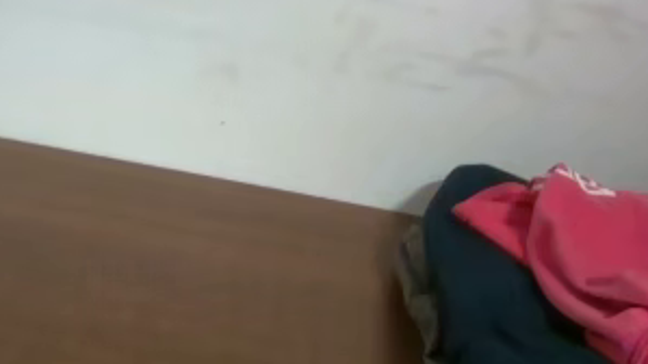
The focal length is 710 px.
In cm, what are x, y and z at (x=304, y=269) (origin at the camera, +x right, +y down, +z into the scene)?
(-1.5, 6.4, 51.3)

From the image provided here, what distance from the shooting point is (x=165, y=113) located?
24.13 inches

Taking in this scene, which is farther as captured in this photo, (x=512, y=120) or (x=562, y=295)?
(x=512, y=120)

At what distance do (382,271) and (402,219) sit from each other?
99 millimetres

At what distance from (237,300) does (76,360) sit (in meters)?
0.123

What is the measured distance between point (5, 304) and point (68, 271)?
0.178 ft

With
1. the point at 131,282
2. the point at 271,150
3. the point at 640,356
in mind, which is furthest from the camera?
the point at 271,150

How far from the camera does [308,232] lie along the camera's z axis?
22.31 inches

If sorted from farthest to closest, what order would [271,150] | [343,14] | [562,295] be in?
[271,150]
[343,14]
[562,295]

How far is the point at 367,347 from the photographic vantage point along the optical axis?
1.445ft

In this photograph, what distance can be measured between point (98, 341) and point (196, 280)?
95mm

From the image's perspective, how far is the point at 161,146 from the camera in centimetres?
62.3

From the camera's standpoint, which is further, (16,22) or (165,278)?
(16,22)

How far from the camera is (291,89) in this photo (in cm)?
60.3

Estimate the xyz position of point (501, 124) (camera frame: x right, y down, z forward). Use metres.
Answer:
(0.140, -0.045, 0.612)

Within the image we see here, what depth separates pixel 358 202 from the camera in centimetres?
64.1

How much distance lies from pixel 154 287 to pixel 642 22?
40.8cm

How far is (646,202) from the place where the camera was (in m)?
0.485

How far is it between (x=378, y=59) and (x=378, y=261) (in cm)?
16.4

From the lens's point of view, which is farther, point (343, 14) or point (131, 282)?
point (343, 14)

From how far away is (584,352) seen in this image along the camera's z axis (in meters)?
0.371

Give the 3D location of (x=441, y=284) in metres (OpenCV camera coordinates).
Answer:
(0.067, 0.061, 0.431)

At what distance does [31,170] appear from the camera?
0.569m
